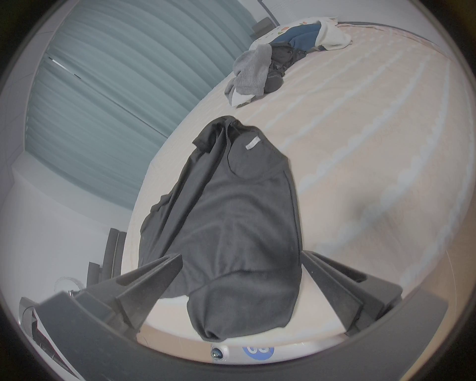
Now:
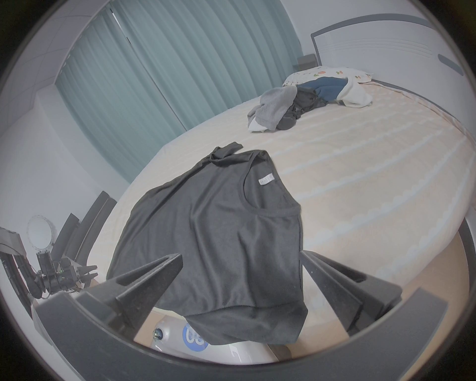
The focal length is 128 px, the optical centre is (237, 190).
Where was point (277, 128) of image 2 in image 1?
[265, 92]
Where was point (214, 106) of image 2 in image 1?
[186, 104]
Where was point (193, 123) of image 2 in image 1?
[171, 128]
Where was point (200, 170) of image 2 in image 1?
[195, 169]
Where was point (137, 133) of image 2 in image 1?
[121, 160]
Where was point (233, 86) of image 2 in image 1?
[198, 76]
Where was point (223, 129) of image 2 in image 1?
[205, 118]
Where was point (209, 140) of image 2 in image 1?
[193, 135]
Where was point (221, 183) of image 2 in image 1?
[226, 175]
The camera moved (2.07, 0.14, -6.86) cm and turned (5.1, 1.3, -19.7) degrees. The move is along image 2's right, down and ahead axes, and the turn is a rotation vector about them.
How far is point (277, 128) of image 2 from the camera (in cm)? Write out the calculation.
Same point in image 1: (265, 92)
Lens distortion: too large to triangulate
Estimated depth ≈ 39.1 cm
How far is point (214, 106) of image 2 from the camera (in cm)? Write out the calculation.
Same point in image 1: (186, 104)
Lens distortion: too large to triangulate
Estimated depth ≈ 135.4 cm
